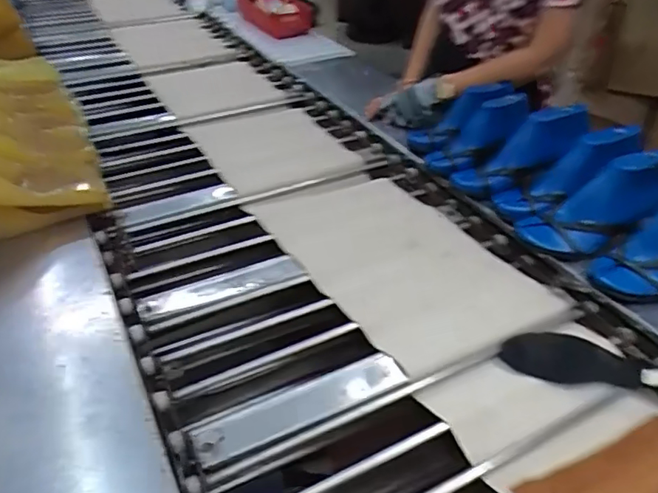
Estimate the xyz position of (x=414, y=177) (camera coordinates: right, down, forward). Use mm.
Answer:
(178, -144, 1117)

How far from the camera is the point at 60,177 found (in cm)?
96.6

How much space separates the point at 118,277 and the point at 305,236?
0.320 meters

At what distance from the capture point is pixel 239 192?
3.521 feet

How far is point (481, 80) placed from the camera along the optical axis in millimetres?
1147

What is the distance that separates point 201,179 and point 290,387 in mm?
580

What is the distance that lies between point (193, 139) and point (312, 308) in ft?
2.118

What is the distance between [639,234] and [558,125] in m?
0.256

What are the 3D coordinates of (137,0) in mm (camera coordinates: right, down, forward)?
(-917, -1181, 2577)

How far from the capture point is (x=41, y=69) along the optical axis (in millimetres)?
1429

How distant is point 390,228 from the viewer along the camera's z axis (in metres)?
0.979

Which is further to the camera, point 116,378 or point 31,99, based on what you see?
point 31,99

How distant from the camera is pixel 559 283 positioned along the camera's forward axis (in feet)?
2.829

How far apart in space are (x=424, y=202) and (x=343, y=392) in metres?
0.490

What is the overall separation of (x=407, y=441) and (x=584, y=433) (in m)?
0.224

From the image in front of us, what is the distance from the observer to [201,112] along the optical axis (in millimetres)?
1422

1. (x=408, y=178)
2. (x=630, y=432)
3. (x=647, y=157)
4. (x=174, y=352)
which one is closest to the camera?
(x=630, y=432)

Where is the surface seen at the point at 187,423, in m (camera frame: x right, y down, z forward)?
(-0.174, 0.218, 0.661)

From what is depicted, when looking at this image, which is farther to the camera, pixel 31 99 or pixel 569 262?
pixel 31 99

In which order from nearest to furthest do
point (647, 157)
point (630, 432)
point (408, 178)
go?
point (630, 432), point (647, 157), point (408, 178)

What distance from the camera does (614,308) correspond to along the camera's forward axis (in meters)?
0.807

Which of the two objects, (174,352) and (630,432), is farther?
(174,352)

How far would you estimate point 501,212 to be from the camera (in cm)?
93.1
